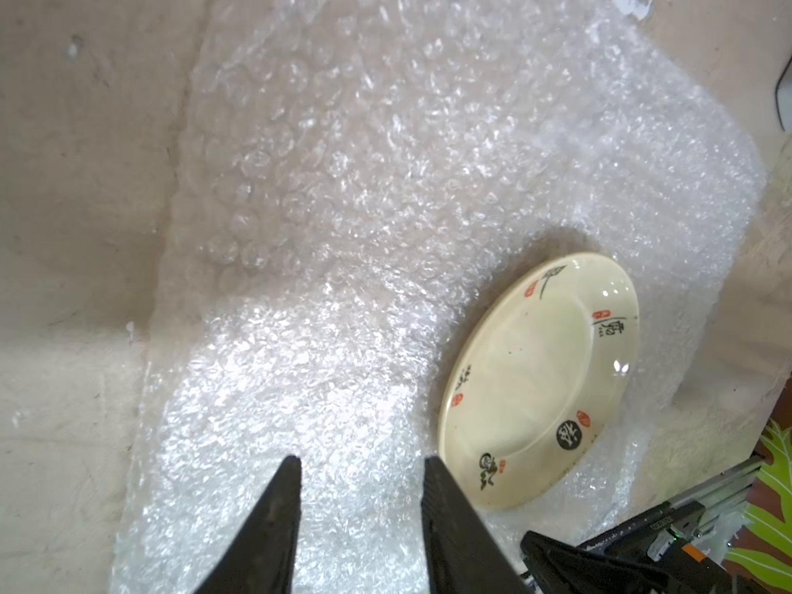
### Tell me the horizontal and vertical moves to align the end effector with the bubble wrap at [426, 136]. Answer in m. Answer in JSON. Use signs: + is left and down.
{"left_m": -0.027, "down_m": -0.075}

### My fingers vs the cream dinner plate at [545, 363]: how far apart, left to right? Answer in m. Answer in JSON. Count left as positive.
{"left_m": -0.117}

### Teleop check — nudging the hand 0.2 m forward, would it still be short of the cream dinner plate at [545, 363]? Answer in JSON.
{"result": false}

